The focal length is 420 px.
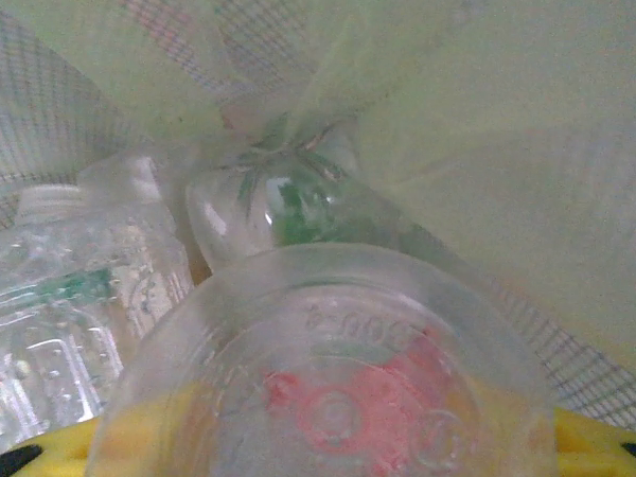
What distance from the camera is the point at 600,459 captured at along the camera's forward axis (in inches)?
2.27

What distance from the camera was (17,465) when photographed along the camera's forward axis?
0.196 feet

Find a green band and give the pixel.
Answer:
[83,286]

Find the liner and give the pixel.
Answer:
(505, 148)

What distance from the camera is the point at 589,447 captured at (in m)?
0.06

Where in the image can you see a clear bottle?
[324,392]

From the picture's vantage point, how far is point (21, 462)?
60mm
